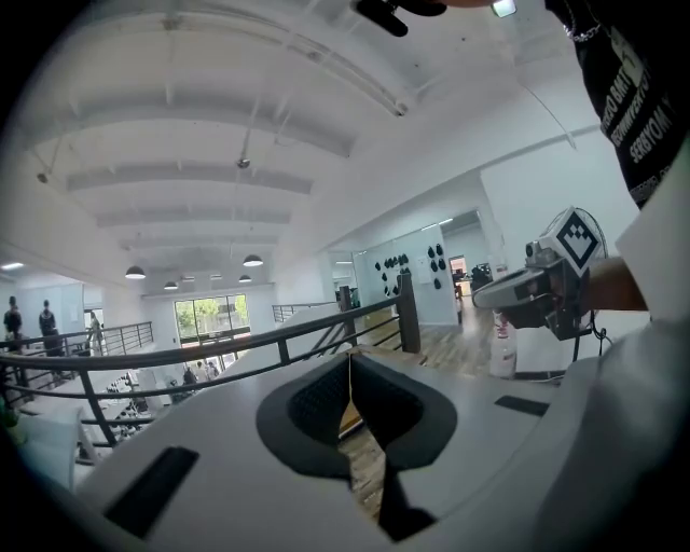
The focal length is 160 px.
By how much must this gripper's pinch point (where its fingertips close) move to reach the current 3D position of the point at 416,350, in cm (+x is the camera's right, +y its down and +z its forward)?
(93.4, 95.5, 183.6)

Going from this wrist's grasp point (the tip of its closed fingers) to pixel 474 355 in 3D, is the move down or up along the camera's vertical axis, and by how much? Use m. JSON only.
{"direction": "down", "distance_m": 1.040}

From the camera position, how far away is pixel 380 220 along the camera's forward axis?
2.45 metres

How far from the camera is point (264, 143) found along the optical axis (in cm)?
207.1

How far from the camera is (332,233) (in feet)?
10.41

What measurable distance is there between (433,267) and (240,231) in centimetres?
564.2

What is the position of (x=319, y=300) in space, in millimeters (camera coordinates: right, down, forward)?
(-661, 643, 4085)

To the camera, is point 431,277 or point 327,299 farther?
point 327,299

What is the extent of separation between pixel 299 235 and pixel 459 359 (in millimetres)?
4406

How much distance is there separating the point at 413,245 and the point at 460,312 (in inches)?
76.16

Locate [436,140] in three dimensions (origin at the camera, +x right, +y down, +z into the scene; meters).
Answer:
(1.035, -1.541, 1.404)

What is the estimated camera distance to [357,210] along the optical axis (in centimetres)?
257.1

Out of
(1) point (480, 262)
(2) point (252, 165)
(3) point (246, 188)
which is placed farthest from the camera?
(1) point (480, 262)

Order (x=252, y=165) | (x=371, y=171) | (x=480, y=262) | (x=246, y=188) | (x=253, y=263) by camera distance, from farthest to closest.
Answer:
(x=480, y=262) → (x=253, y=263) → (x=246, y=188) → (x=252, y=165) → (x=371, y=171)

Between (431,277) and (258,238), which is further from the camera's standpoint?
(258,238)

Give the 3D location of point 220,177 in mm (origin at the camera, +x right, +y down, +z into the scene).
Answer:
(-2395, -1877, 2384)

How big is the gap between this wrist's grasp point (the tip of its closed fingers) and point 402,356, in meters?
0.99

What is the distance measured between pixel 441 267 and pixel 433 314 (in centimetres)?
111.2

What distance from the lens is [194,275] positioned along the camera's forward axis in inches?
171.51

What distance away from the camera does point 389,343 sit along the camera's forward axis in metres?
3.11

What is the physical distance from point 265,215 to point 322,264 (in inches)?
89.82

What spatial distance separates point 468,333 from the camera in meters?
2.46

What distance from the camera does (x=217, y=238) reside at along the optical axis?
438.0cm

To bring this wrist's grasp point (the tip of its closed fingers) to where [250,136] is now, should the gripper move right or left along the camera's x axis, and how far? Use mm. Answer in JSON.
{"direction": "left", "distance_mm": 1455}

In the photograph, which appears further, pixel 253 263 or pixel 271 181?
pixel 253 263

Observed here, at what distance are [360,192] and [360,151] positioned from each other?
735 mm

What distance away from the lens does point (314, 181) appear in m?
3.46
